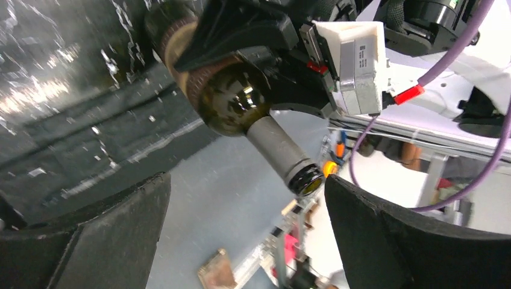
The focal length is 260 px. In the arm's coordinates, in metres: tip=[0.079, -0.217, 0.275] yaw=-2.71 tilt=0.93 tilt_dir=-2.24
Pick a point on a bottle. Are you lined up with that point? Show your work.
Bottle: pixel (224, 87)
Going straight down, the gripper lands at: (78, 93)
Gap right in the image ≈ 0.057 m
Gap up in the image ≈ 0.026 m
Image right, in the arm's axes = (cos(yaw), sin(yaw)) = (cos(-2.71), sin(-2.71)) = (-0.908, -0.418)
Image up, in the arm's axes = (-sin(yaw), cos(yaw)) = (0.418, -0.908)
Move = gap right * image right + gap up * image up = 0.057 * (-0.908, -0.418) + 0.026 * (0.418, -0.908) = (-0.041, -0.047) m
New position = tip + move = (0.079, -0.217) + (-0.041, -0.047) = (0.038, -0.264) m
Distance to move = sqrt((-0.041)^2 + (-0.047)^2) = 0.062 m
Lined up (within 0.02 m)? 0.062 >= 0.02, so no
